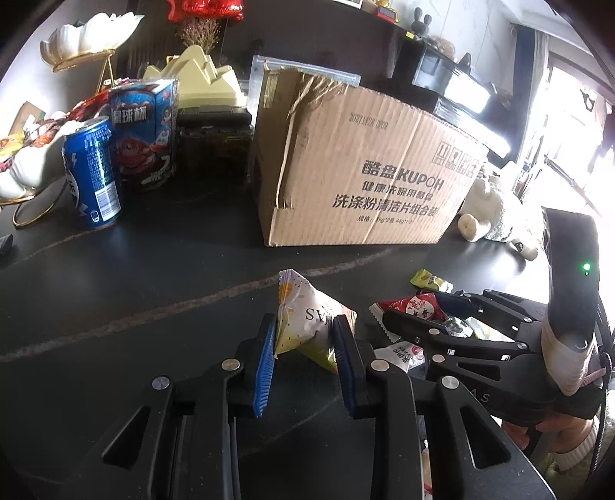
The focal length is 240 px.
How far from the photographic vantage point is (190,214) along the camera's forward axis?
0.743ft

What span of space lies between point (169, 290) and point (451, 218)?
310 mm

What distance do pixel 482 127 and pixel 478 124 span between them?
0.241 ft

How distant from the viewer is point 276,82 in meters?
0.153

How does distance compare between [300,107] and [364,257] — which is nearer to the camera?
[300,107]

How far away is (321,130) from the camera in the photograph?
142mm

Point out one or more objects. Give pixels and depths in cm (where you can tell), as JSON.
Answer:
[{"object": "blue can", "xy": [92, 173]}, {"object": "dark jar", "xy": [213, 146], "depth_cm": 25.4}, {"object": "blue snack carton", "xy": [144, 131], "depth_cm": 18.7}, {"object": "white shell dish", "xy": [23, 169]}]

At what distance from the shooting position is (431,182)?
19.8 cm

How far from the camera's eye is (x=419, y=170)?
185 millimetres

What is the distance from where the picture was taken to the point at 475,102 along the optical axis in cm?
127.5

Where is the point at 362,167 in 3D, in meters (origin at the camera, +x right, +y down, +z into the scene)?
(0.045, -0.074, 0.171)

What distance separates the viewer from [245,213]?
0.247 m

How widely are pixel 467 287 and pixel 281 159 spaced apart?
0.265 m

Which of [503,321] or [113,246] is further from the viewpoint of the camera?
[113,246]

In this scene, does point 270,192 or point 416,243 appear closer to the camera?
point 270,192

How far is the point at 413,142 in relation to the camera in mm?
162

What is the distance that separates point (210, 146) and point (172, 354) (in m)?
0.240

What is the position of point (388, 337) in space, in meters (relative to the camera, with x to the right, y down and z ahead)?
(0.068, 0.061, 0.177)
